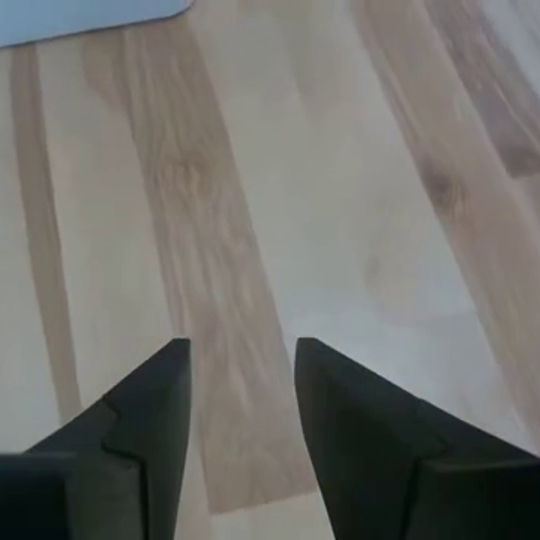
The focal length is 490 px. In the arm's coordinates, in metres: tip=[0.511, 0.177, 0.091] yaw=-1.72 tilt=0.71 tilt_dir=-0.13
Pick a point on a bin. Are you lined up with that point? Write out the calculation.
Bin: pixel (17, 23)
Going straight down, the gripper lands at: (228, 401)
Offset right in the image ≈ -0.108 m
Offset up in the image ≈ 0.188 m
Image right, in the arm's axes = (cos(yaw), sin(yaw)) = (cos(-1.72), sin(-1.72)) = (-0.149, -0.989)
Image up, in the arm's axes = (-sin(yaw), cos(yaw)) = (0.989, -0.149)
Move = offset right · image right + offset up · image up = -0.108 · (-0.149, -0.989) + 0.188 · (0.989, -0.149) = (0.202, 0.079) m
Goal = tip + move = (0.511, 0.177) + (0.202, 0.079) = (0.713, 0.256) m
Length of the move = √(0.202² + 0.079²) = 0.217 m
Lined up (within 0.02 m)? 0.217 ≥ 0.02, so no
